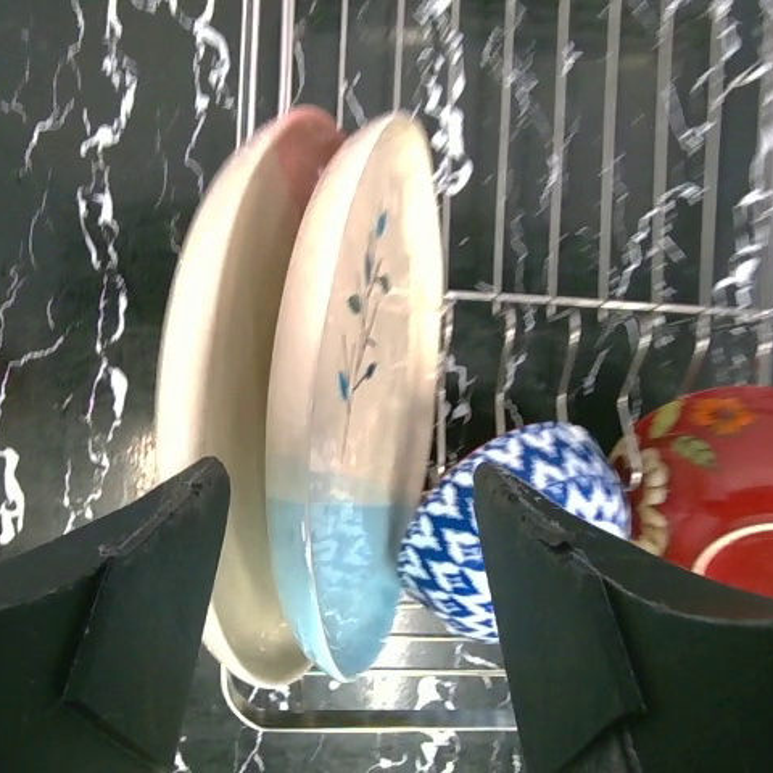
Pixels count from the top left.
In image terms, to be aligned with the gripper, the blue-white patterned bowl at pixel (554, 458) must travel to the left.
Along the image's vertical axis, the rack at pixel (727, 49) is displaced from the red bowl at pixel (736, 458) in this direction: up.
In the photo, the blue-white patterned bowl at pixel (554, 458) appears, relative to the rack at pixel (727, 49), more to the left.
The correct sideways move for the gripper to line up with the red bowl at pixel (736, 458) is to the right.
